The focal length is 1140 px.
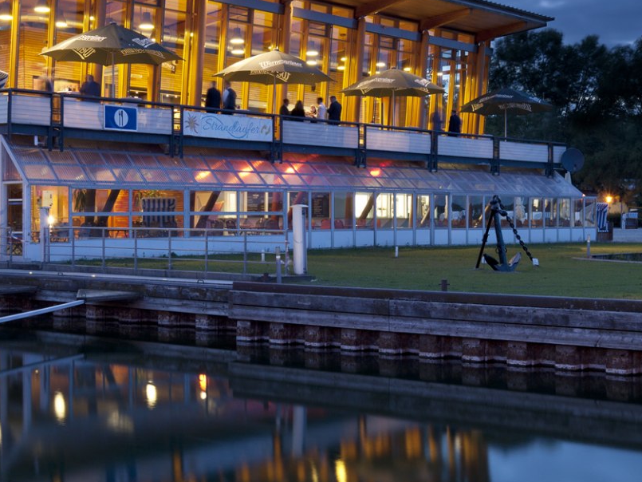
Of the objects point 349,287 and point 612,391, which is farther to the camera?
point 349,287

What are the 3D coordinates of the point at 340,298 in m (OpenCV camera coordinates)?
(0.32, 0.95, 18.76)

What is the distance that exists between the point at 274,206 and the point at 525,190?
13192mm

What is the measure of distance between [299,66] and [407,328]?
53.0 ft

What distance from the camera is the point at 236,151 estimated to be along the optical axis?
33.3 meters

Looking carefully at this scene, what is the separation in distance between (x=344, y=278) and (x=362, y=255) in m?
8.77

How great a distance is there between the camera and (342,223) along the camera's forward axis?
35.2 m

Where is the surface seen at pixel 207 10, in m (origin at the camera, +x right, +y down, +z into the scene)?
(-3.51, -7.13, 35.38)

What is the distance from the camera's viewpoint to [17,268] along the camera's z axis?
24690mm

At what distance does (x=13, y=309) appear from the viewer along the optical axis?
986 inches

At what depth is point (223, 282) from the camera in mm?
21337

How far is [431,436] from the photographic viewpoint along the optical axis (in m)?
13.5

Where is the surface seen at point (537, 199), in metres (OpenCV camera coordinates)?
(8.13, -1.54, 43.07)

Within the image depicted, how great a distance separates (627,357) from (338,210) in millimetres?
19314

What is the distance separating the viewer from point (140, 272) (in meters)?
23.0

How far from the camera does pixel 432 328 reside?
1774 centimetres

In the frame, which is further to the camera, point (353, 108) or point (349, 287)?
point (353, 108)

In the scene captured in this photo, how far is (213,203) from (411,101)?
14482 mm

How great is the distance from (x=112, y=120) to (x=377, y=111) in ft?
50.6

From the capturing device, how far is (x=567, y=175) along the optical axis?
46616 millimetres

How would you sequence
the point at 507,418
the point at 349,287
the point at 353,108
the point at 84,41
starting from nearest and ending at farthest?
1. the point at 507,418
2. the point at 349,287
3. the point at 84,41
4. the point at 353,108

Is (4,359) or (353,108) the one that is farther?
(353,108)

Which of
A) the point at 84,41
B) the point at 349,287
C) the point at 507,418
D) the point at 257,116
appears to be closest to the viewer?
the point at 507,418
